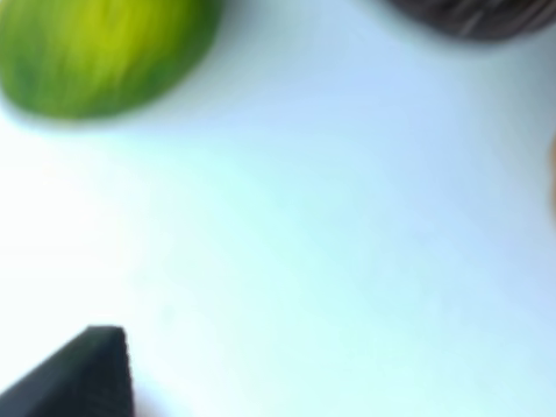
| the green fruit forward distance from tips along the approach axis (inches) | 5 |
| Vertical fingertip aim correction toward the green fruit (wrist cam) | up |
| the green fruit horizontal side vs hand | left |
